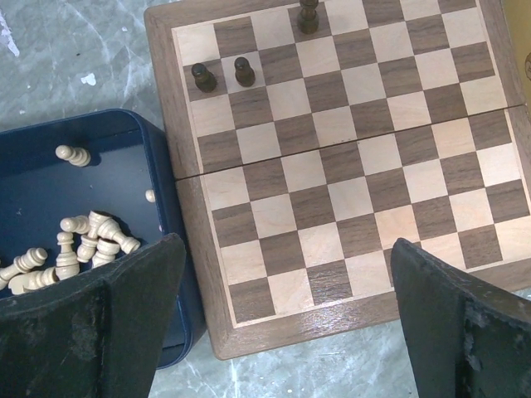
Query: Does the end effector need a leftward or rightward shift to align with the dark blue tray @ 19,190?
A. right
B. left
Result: B. left
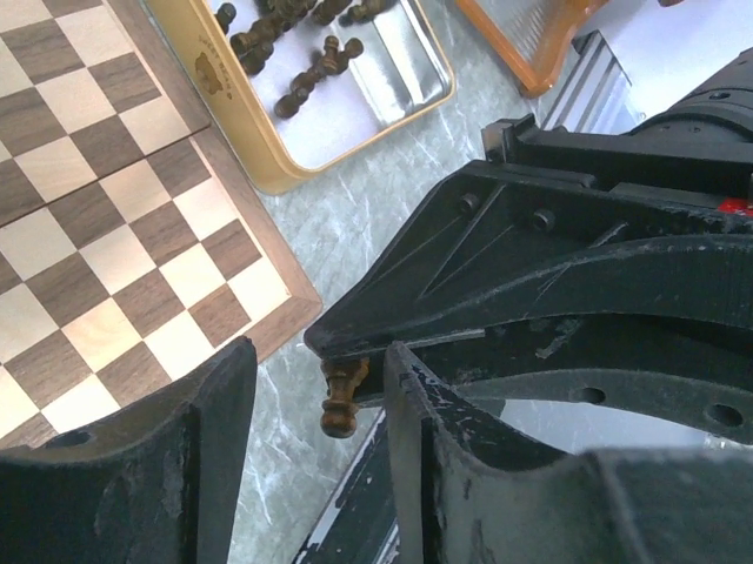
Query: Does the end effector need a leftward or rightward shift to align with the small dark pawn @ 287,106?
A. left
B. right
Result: A. left
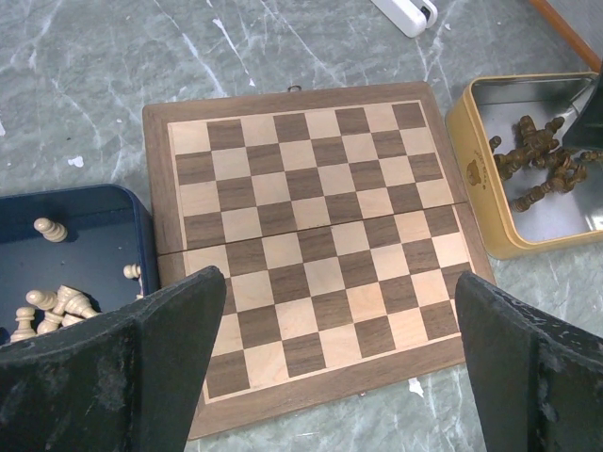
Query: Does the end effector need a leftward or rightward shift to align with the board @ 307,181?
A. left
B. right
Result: A. left
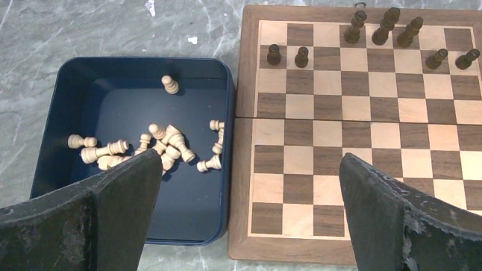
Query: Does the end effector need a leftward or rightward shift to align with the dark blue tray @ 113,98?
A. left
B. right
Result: A. left
